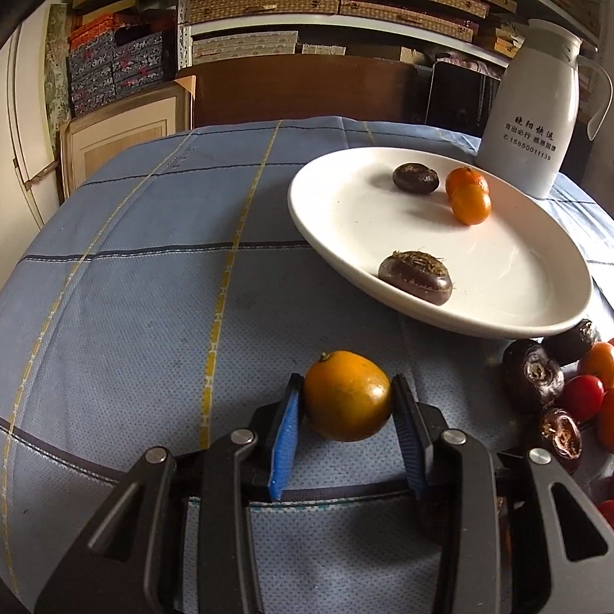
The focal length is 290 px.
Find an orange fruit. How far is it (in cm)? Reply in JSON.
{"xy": [346, 391], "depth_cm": 10.2}
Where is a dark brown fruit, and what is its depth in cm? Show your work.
Pixel: (417, 274)
Edges: (386, 258), (452, 289)
Size in the image = √((452 − 386)² + (289 − 258)²) = 73 px
Physical size ≈ 3.9 cm
Depth = focal length × physical size / size in the image = 290 × 3.9 / 73 = 15.5 cm
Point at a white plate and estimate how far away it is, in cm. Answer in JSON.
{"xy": [520, 276], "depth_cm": 20.4}
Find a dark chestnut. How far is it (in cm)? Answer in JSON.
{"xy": [412, 177], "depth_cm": 25.8}
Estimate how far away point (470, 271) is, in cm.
19.9
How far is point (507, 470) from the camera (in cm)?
6.7
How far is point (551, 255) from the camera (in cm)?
21.8
